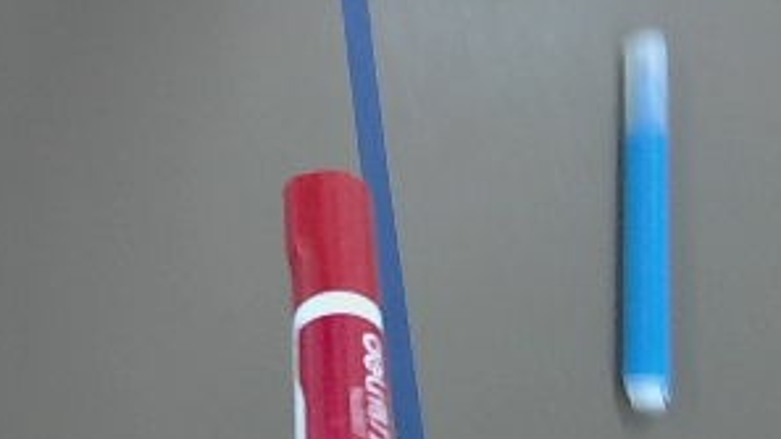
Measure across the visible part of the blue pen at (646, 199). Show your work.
Actual span ≈ 14.3 cm
Opposite edges: (646, 30), (646, 411)
Span in pixels = 411 − 30 = 381 px
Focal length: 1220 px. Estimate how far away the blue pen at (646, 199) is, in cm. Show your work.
Distance = focal length × actual span / span in pixels = 1220 × 14.3 / 381 = 45.8 cm
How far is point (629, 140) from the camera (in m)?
0.450
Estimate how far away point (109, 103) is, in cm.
43.9
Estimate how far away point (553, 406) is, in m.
0.434
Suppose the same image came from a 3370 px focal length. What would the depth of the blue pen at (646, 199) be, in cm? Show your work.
Distance = focal length × actual span / span in pixels = 3370 × 14.3 / 381 = 126.5 cm
